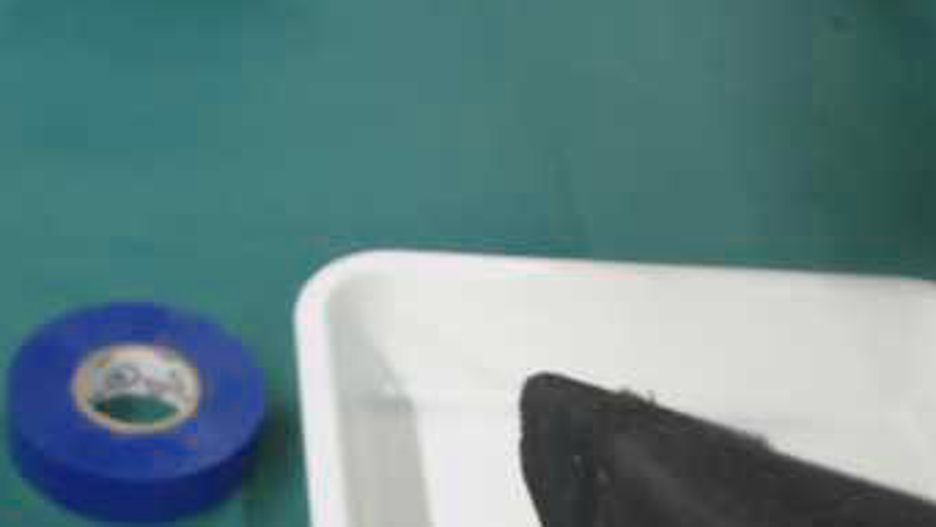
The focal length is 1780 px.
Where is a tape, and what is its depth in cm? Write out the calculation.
Location: (135, 404)
Edges: (9, 413), (262, 413)
Apparent span = 262 - 9 = 253 px
Real span: about 7.0 cm
Depth = focal length * real span / apparent span = 1780 * 7.0 / 253 = 49.2 cm
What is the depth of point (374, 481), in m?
0.508
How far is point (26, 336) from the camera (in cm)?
53.9
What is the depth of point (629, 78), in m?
0.687
